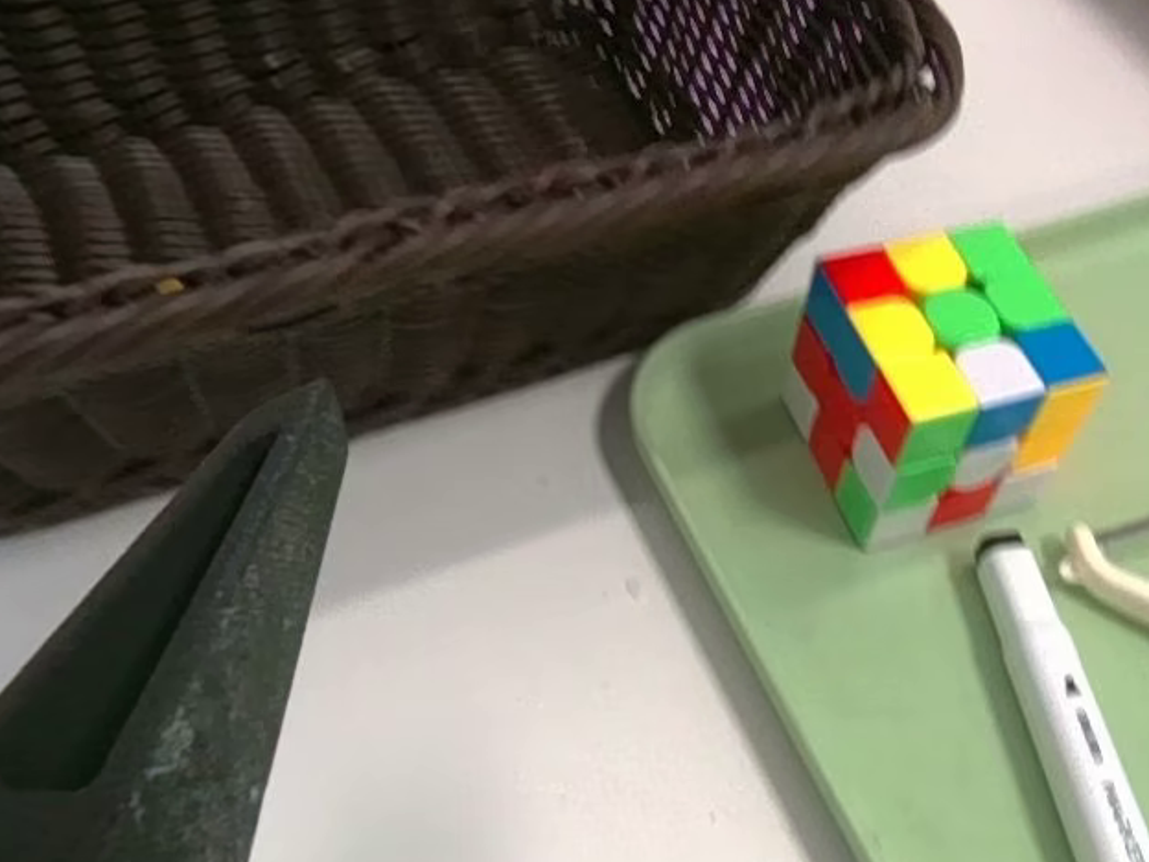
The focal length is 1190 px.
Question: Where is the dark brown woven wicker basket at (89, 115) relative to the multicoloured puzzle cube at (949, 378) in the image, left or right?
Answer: Left.

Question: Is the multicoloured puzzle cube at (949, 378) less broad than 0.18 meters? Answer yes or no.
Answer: Yes.

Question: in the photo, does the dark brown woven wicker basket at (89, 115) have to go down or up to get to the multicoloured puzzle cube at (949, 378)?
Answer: Down.

